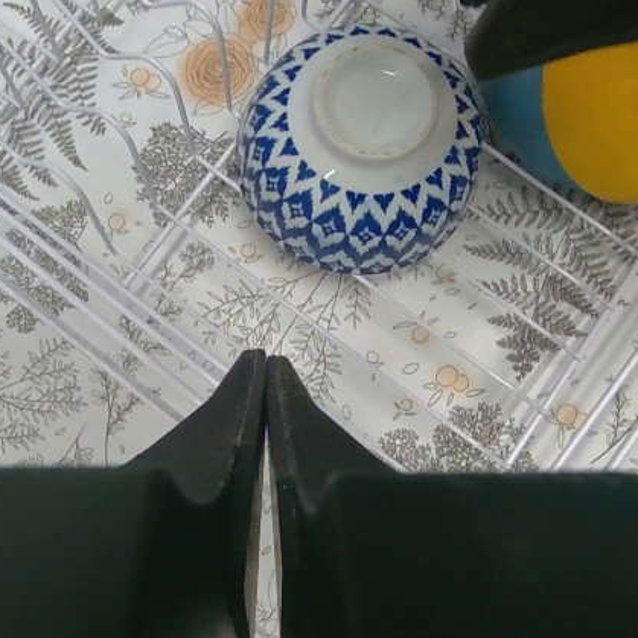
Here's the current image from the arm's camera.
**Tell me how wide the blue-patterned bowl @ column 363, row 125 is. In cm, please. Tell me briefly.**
About 10.5 centimetres, judging by the image.

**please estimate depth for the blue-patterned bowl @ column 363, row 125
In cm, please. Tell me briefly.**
The depth is 23.7 centimetres.

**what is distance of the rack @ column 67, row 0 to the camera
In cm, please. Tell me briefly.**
Around 33.4 centimetres.

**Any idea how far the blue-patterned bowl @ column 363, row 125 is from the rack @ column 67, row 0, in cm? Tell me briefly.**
Somewhere around 20.5 centimetres.

